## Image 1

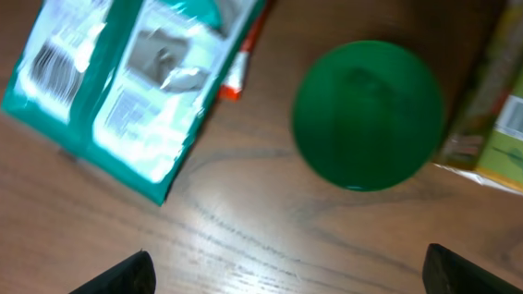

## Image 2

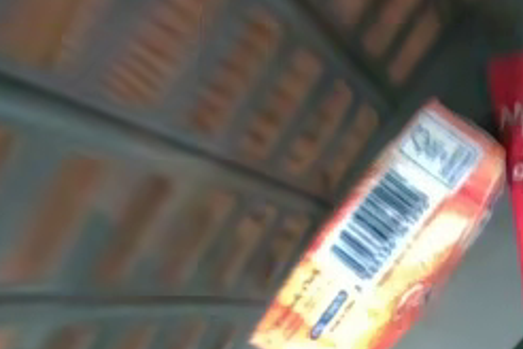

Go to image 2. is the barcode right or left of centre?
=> Right
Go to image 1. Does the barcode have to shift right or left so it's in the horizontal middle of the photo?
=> Right
